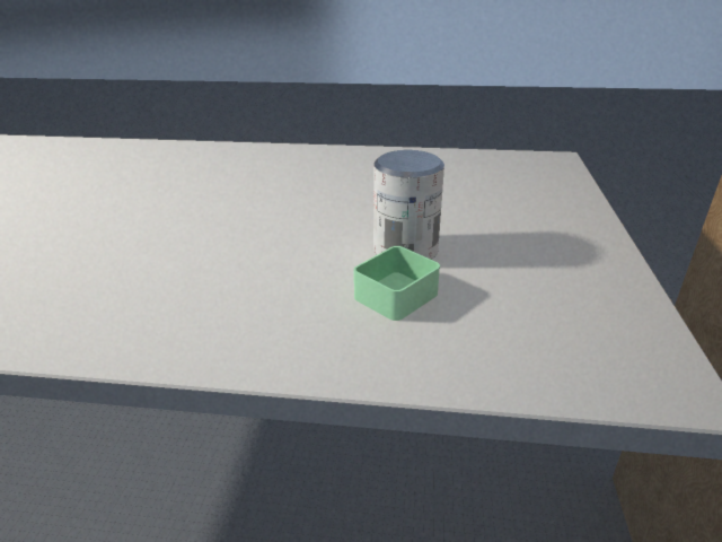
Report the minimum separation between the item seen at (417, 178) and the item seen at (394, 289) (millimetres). 12
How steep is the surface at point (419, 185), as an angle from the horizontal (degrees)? 90
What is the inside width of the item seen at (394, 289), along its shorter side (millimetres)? 58
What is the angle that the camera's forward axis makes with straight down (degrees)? 58
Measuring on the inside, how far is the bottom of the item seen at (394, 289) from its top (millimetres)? 32
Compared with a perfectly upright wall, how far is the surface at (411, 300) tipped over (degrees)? 0
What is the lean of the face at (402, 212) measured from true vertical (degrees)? 0
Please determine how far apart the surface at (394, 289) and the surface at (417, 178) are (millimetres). 114
